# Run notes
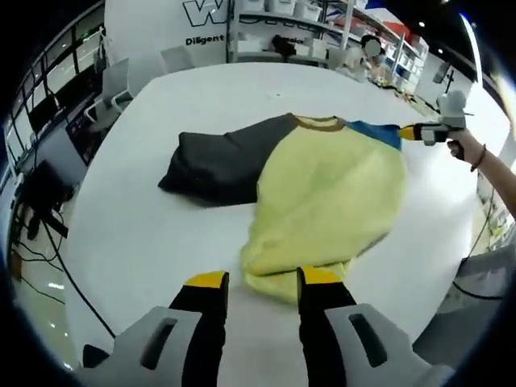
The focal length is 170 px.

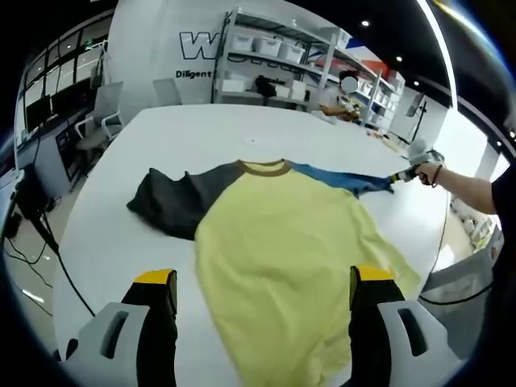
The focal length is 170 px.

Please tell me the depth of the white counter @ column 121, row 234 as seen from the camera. 18.9 cm
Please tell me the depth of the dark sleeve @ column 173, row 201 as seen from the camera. 24.0 cm
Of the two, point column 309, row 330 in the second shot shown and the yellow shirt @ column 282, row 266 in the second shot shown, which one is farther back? the yellow shirt @ column 282, row 266 in the second shot shown
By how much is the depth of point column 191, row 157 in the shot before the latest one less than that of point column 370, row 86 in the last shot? 236.1 cm
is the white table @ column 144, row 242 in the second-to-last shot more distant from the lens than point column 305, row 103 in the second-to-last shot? nope
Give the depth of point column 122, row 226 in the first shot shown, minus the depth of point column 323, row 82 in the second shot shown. -190.0 cm
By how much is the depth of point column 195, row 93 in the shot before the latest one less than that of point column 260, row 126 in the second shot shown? 22.7 cm
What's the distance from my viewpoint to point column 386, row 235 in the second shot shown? 28.8 cm
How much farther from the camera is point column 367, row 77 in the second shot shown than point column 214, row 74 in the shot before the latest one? 206.5 cm
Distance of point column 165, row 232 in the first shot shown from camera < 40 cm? yep
